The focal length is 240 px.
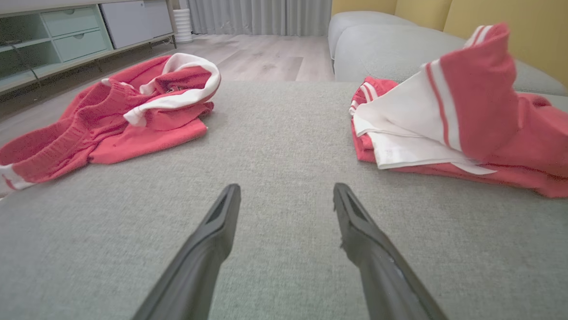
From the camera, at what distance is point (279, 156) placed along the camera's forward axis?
0.237 meters

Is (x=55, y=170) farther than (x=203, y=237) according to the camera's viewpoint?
Yes

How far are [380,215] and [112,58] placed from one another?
116.19 inches

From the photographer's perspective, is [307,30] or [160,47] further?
[307,30]

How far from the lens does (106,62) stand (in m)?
2.194

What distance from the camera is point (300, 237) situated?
0.168m

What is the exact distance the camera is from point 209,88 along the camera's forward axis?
0.928 feet

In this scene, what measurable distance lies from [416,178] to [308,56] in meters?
2.335

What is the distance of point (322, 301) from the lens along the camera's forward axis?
5.38 inches

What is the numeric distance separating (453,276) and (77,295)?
0.247m

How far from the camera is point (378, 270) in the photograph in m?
0.067

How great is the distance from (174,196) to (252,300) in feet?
0.368

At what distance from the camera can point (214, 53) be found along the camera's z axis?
2.447 metres

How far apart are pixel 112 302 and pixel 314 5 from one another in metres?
3.808

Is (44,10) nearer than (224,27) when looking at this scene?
Yes

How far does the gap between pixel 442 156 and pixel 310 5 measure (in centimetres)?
368.4

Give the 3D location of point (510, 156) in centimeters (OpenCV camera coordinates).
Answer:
(18.3, -0.3, 18.1)

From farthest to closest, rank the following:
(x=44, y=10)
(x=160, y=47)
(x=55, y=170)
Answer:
(x=160, y=47) → (x=44, y=10) → (x=55, y=170)

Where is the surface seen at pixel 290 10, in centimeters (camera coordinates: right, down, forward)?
(8.9, -205.9, 328.8)

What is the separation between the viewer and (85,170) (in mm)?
237

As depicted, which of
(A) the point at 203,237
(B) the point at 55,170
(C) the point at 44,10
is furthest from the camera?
(C) the point at 44,10

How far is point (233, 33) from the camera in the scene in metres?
3.544

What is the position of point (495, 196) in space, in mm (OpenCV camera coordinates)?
(176, 30, 186)
